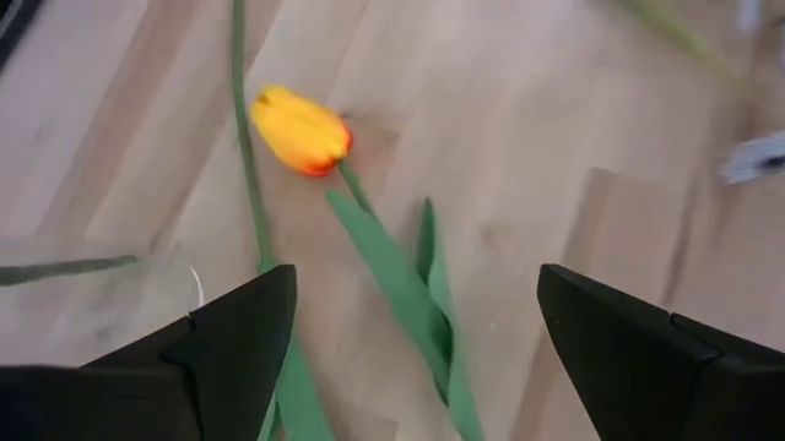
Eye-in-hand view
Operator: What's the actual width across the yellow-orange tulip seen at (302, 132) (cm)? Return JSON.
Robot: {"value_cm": 3.0}
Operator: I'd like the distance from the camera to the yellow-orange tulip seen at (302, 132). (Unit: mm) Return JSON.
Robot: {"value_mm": 174}
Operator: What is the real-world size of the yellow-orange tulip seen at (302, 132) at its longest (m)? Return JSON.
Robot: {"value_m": 0.048}
